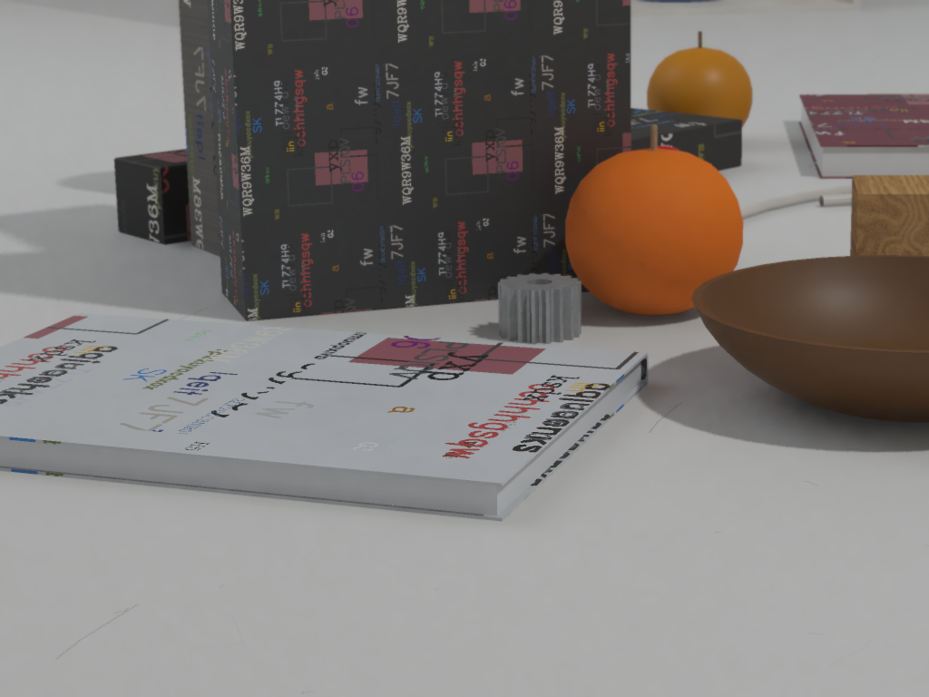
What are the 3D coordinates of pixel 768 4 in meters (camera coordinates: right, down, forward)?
(0.319, -0.361, 2.169)

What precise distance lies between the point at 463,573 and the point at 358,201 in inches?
12.55

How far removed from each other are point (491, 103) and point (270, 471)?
280mm

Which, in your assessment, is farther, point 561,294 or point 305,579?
point 561,294

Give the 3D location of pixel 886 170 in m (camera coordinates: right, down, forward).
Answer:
(0.235, -0.099, 1.152)

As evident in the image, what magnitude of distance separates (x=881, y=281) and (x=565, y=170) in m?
0.156

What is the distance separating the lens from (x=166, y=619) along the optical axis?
1.737ft

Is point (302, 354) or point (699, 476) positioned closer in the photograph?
point (699, 476)

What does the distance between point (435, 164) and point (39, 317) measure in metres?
0.177

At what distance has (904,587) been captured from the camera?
1.775ft

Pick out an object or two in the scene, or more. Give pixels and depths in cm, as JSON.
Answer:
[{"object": "gear", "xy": [540, 308], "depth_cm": 80.0}]

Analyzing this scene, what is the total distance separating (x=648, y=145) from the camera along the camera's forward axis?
3.740 feet

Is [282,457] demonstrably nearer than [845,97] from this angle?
Yes

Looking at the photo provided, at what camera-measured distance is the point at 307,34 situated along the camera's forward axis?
828mm

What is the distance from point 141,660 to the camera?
0.504m

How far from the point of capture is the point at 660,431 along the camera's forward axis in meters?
0.684

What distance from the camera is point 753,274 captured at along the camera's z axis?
0.764 meters

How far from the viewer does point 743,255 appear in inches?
37.68
